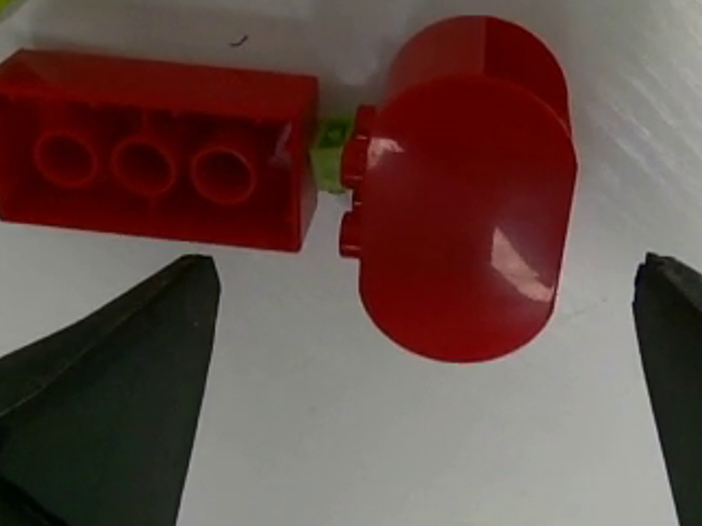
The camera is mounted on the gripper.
Relative to the long red lego located at (x=146, y=148), which way is the red round lego located at (x=464, y=192) in the photo: right or left?
right

In terms of width, is the red round lego located at (x=464, y=192) smaller than 2 centimeters?
no

